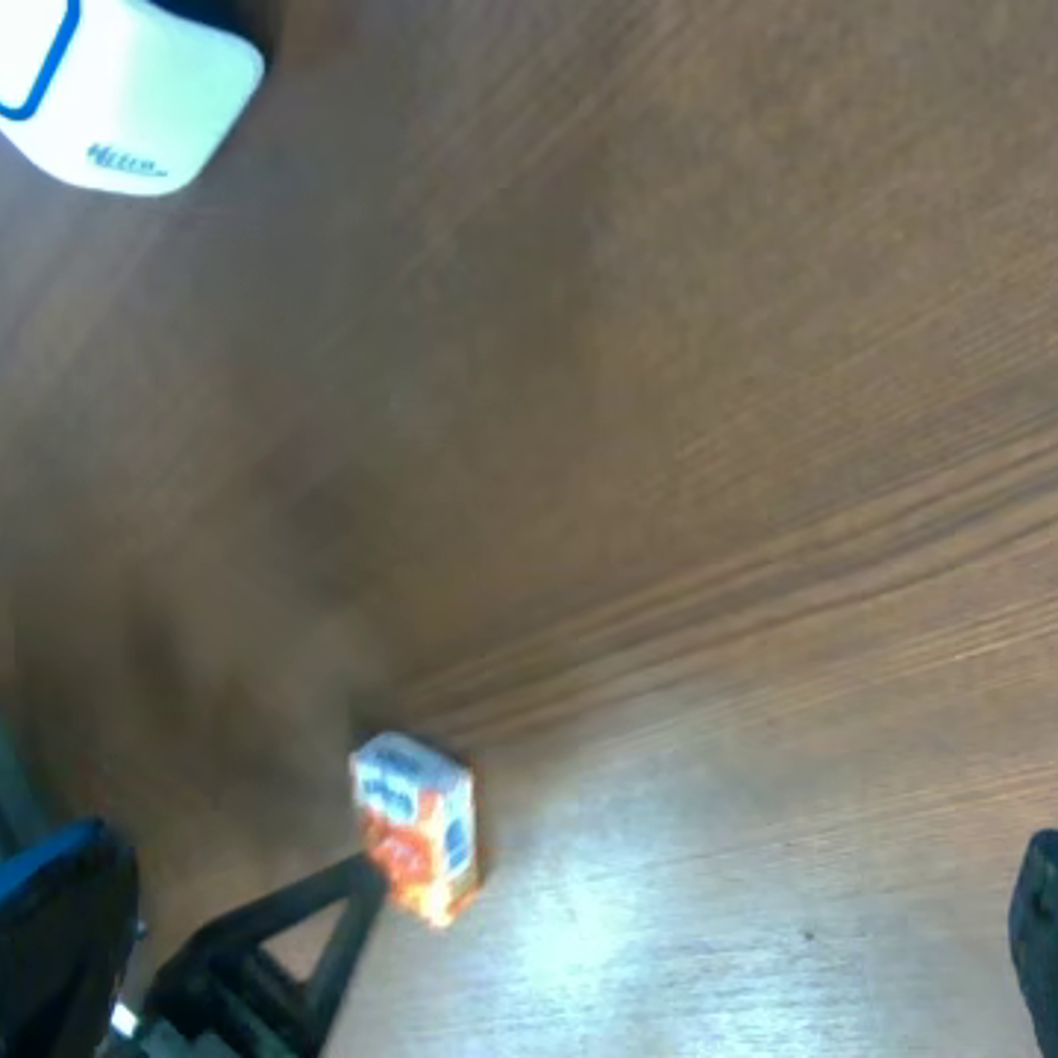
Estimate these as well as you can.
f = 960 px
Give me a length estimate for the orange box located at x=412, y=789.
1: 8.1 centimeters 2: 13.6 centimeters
1
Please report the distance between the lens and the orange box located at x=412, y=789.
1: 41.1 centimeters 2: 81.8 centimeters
1
